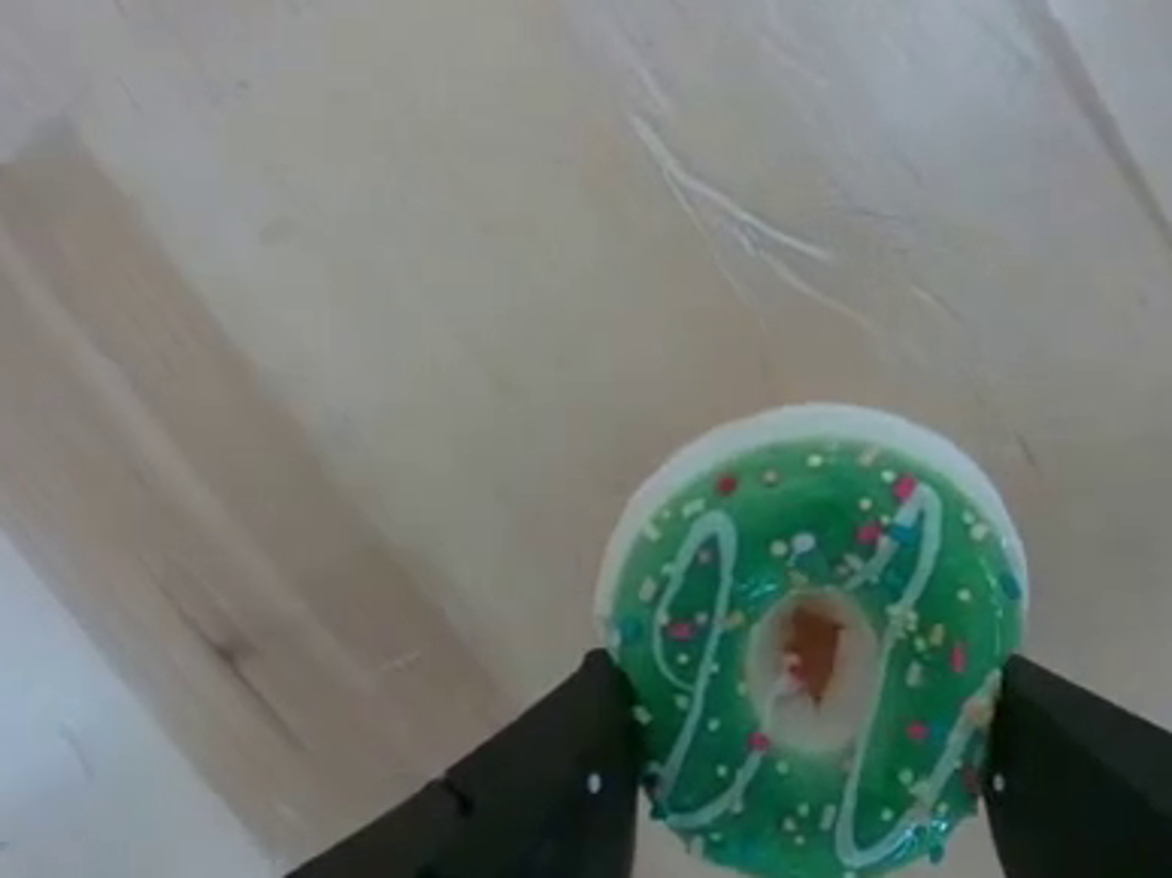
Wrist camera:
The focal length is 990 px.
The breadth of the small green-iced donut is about 41 millimeters.
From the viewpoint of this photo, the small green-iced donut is 96 millimeters away.
